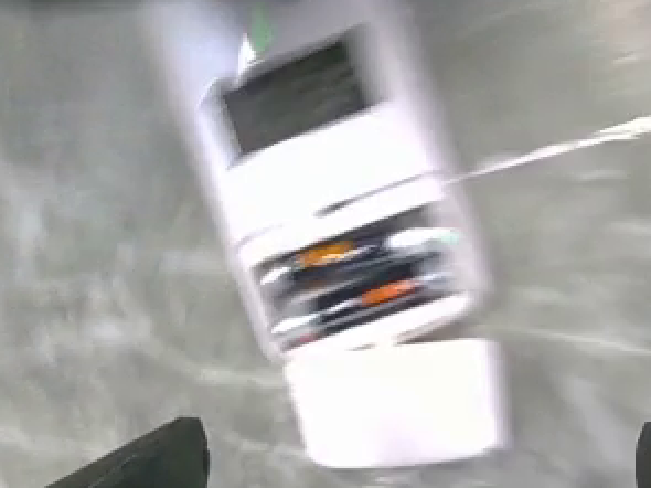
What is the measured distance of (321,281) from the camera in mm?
207

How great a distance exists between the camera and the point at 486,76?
0.210m

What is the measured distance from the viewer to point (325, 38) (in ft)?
0.655

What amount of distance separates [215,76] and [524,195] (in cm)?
7.7

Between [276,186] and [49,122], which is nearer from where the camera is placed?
[276,186]

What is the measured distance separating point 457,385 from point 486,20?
88mm

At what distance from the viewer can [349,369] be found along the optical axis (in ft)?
0.693

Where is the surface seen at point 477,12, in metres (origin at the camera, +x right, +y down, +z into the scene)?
(0.036, -0.055, 0.209)

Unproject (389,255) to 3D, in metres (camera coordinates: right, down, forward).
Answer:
(0.015, 0.003, 0.203)

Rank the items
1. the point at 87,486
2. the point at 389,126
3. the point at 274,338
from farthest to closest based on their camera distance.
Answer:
1. the point at 274,338
2. the point at 389,126
3. the point at 87,486

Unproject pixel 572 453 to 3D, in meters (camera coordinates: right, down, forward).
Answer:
(0.062, 0.053, 0.210)

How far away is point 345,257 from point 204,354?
5.1 centimetres

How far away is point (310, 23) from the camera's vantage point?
20.0 centimetres

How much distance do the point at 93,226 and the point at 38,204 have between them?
0.016 meters

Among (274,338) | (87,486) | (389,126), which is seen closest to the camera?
(87,486)

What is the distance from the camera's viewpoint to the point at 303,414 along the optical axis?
22.0cm

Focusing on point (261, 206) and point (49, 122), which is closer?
point (261, 206)

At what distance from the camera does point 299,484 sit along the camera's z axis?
0.227 m

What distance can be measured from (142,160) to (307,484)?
9.3 cm

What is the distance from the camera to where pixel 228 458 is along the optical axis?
23.1 centimetres

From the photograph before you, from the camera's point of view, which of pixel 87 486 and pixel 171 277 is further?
pixel 171 277

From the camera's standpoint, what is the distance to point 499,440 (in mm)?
214

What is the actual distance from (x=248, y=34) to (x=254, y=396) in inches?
3.53
